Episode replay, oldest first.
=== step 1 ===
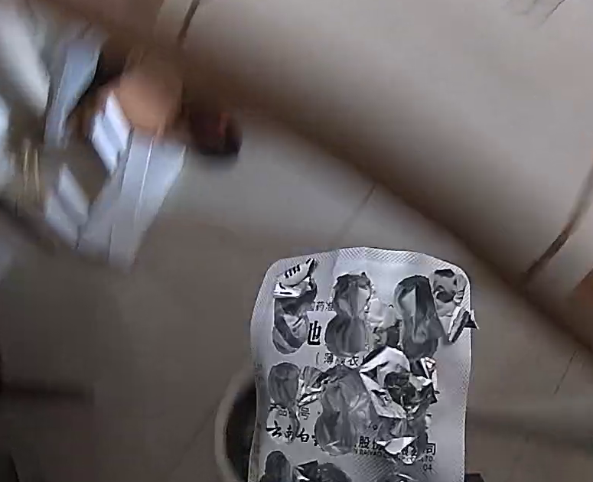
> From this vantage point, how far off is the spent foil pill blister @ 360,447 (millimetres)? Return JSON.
{"answer_mm": 110}
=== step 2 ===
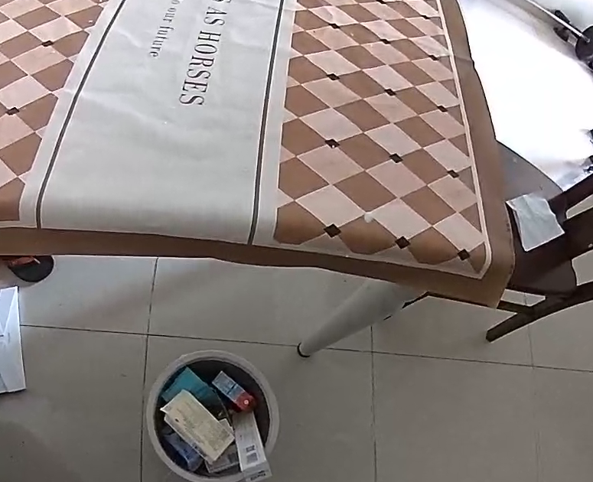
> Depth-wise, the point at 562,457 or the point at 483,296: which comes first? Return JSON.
{"answer": "point at 483,296"}
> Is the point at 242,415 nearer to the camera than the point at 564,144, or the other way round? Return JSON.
{"answer": "point at 242,415"}
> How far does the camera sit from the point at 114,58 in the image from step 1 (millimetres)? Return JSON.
{"answer_mm": 890}
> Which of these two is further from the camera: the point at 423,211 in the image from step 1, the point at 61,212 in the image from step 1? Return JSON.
{"answer": "point at 61,212 in the image from step 1"}
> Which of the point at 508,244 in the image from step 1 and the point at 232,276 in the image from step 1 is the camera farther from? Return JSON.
{"answer": "point at 232,276 in the image from step 1"}
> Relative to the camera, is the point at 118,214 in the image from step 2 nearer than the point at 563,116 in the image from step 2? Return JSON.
{"answer": true}
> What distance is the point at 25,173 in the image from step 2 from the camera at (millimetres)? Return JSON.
{"answer_mm": 461}
